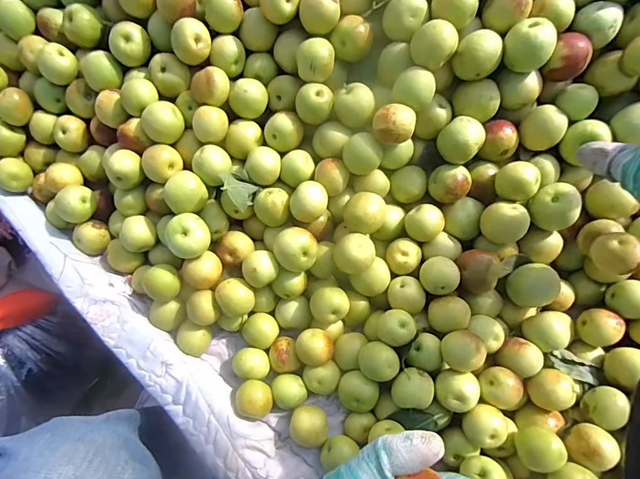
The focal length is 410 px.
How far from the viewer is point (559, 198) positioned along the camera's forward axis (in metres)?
0.385

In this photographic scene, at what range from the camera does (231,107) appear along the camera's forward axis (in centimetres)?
39.8

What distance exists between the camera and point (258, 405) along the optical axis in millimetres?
367

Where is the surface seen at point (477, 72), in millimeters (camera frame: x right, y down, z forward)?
(129, -138, 375)

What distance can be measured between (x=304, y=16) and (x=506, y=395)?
14.83 inches

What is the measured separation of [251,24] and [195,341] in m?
0.307

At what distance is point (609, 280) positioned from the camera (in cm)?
41.8

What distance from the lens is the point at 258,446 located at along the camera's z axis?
367mm

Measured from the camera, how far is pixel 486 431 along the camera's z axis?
1.152 ft

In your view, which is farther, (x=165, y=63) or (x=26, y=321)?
(x=26, y=321)

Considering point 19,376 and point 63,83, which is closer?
point 63,83

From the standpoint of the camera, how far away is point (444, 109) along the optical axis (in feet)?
1.295

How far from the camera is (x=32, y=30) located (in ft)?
1.342

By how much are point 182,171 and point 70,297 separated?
16.9 centimetres

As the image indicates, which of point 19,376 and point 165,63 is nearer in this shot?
point 165,63

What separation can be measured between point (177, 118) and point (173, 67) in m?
0.051

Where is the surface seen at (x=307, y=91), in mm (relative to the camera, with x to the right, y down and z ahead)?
(-14, -132, 384)

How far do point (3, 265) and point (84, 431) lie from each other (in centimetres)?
32.5

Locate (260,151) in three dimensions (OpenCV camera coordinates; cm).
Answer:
(-5.9, -8.2, 39.1)

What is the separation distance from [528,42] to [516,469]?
1.187 ft

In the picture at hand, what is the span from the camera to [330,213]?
41.1 centimetres
